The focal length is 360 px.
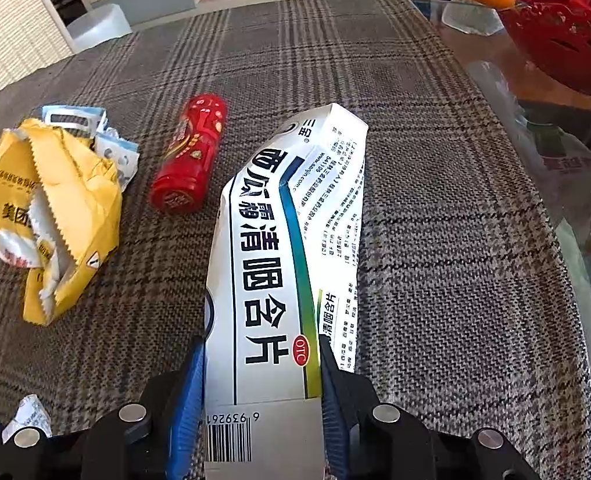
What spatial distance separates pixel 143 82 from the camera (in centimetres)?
31.5

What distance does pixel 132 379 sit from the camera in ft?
0.525

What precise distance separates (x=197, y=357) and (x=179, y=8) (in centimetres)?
156.4

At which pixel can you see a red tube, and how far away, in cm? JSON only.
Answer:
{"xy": [189, 154], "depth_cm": 20.3}

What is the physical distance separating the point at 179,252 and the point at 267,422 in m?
0.128

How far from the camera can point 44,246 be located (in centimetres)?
15.1

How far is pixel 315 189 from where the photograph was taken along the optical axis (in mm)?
145

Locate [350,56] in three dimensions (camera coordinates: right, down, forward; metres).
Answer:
(0.053, -0.165, 0.290)

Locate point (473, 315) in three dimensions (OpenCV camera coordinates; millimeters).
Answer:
(89, 36, 159)

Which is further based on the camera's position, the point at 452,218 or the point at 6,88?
the point at 6,88

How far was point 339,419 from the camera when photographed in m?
0.078

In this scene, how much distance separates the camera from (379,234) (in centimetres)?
19.0

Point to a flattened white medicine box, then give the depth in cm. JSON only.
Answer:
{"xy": [285, 255], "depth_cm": 12.3}

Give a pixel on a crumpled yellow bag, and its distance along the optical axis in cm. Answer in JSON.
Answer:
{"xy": [53, 209], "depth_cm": 14.3}

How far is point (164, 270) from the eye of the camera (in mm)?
193

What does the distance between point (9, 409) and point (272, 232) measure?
20.1 cm

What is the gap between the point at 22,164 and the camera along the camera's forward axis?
0.492 ft

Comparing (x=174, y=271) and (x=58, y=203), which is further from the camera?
(x=174, y=271)

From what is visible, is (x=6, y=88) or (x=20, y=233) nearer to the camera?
(x=20, y=233)

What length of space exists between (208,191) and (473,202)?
6.41 inches

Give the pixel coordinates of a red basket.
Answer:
[581, 23]
